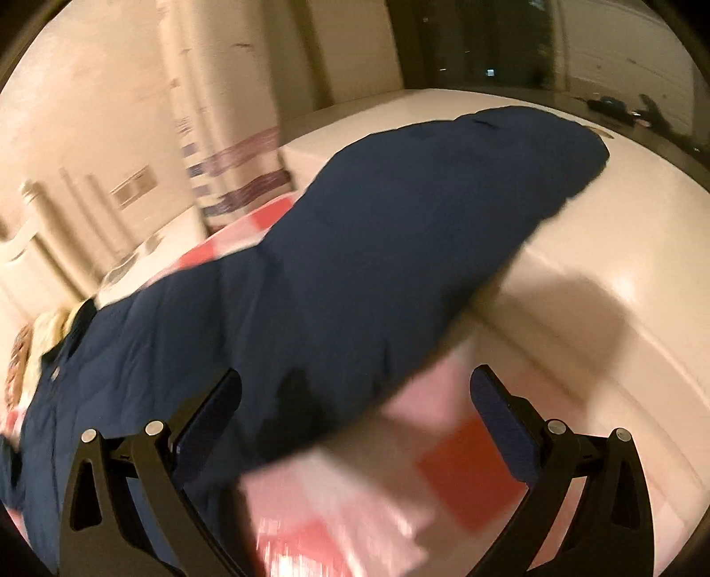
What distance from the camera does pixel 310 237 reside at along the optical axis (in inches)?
6.82

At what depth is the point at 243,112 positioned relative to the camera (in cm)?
24.5

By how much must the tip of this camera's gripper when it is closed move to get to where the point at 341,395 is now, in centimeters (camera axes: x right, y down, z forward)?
(-0.9, 1.5, 0.4)

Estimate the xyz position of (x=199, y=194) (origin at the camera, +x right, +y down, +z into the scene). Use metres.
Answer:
(-0.427, -0.272, 0.624)

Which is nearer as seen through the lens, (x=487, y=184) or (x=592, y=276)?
(x=592, y=276)

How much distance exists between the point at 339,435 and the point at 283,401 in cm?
3.7

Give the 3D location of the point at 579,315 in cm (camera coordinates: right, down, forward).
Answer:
(10.5, 1.0, 9.8)

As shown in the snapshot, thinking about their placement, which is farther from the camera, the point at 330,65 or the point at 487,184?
the point at 330,65

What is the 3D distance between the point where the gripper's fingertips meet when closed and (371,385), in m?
0.01

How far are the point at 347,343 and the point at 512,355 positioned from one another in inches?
4.07

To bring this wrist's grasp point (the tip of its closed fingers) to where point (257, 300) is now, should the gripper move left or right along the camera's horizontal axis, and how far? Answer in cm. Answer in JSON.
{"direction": "left", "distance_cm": 6.6}

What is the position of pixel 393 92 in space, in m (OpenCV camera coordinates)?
(0.079, -0.430, 0.469)

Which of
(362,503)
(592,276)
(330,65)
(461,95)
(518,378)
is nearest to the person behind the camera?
(592,276)

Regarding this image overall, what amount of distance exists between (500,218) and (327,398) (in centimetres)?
12.6

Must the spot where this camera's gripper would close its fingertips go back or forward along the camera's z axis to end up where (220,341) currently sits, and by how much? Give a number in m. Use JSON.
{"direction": "forward", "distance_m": 0.030}

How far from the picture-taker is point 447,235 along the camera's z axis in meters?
0.13

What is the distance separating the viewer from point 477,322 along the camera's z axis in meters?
0.17

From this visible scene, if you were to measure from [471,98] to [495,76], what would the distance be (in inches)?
6.89

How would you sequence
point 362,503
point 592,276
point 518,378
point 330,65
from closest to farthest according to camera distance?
1. point 592,276
2. point 362,503
3. point 518,378
4. point 330,65

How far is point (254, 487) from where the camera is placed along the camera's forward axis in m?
0.12

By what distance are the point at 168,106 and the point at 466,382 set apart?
41.95 inches

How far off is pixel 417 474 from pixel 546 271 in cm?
11.9

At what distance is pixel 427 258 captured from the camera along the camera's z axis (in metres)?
0.13

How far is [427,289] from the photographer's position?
5.02 inches

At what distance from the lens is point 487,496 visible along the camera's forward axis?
0.10 metres

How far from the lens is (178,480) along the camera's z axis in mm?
51

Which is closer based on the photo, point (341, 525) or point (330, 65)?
point (341, 525)
